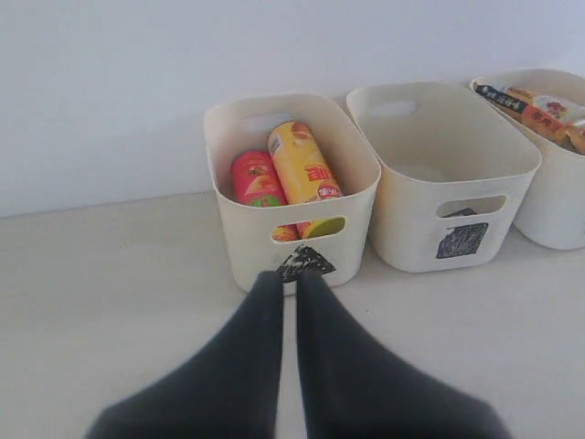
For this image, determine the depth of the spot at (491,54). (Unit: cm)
65.7 cm.
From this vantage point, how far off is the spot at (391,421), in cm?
5.2 cm.
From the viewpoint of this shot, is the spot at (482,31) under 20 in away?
Nope.
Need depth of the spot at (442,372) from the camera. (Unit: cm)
44.3 cm.
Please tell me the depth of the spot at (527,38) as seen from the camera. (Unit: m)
0.653 m.
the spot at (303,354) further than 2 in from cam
Yep.
